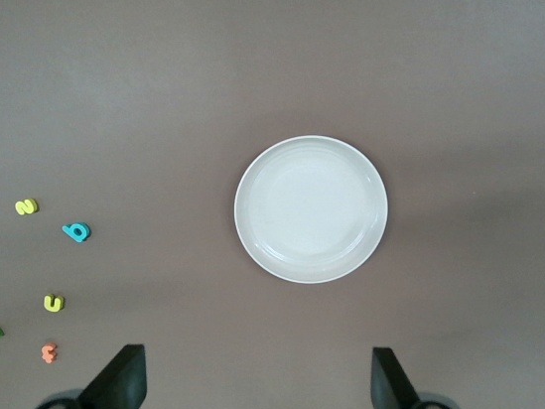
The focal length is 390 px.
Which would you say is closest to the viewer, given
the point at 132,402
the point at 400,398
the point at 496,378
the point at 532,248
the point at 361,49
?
the point at 400,398

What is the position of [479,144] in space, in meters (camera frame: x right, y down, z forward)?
(0.267, -0.077, 0.483)

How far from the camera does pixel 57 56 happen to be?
0.49m

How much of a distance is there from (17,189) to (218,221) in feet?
0.91

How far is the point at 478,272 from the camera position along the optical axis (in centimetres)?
52.4

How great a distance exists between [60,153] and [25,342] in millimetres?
310

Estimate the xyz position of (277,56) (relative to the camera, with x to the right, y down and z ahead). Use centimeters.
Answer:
(0.6, -18.1, 47.3)

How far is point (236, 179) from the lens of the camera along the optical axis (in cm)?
51.5

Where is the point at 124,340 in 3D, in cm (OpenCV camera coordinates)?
(-22.6, 20.8, 58.8)

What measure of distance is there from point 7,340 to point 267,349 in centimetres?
40.3

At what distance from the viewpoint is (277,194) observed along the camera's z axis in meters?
0.51

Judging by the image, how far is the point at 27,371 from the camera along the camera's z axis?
612mm

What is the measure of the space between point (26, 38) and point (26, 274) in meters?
0.32

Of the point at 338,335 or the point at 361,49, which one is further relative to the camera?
the point at 338,335

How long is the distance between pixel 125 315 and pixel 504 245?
0.55m

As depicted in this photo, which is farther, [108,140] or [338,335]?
[338,335]

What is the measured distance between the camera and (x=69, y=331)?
0.59 meters

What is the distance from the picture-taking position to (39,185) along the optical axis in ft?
1.74

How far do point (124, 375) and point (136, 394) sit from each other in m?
0.02

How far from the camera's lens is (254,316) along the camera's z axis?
1.850 ft

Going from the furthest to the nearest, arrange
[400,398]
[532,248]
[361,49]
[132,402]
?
1. [532,248]
2. [361,49]
3. [132,402]
4. [400,398]

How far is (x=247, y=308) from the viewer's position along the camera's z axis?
0.56m

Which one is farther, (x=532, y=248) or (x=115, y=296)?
(x=115, y=296)
